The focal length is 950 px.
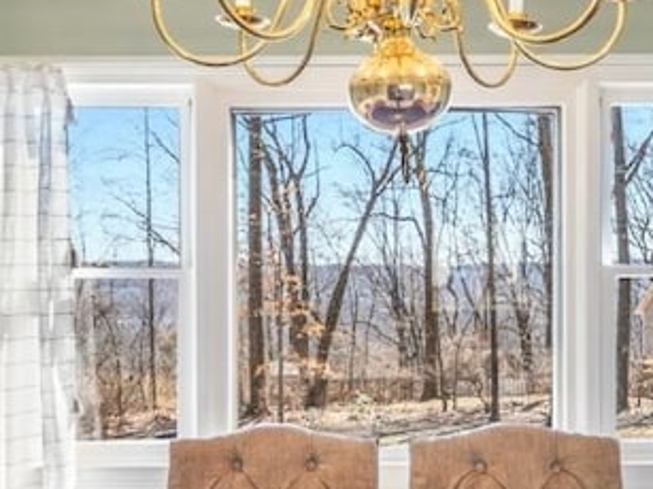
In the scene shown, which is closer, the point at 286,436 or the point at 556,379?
the point at 286,436

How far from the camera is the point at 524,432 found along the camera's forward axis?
2.10 m

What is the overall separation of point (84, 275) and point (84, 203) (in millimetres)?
249

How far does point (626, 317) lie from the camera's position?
10.5 ft

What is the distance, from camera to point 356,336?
3.26 m

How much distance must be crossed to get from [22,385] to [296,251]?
0.99 meters

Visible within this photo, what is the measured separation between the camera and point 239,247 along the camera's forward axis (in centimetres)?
327

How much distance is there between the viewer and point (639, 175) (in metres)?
3.21

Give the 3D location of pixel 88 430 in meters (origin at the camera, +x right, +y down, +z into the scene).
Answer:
(-0.81, 0.64, 3.26)

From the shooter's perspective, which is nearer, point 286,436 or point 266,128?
point 286,436

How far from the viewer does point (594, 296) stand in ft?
10.3

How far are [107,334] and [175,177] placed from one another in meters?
0.59

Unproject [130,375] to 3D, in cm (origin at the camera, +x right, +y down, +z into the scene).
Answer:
(-67, 45, 328)

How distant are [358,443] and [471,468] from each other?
0.85ft

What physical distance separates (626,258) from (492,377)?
616mm

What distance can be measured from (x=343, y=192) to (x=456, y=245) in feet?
1.41

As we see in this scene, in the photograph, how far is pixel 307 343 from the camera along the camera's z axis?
10.7ft

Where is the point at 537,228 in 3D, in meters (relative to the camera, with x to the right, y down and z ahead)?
(0.73, -0.05, 3.23)

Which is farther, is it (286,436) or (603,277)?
(603,277)

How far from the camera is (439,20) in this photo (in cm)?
163

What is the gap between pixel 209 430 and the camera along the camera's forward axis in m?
3.19
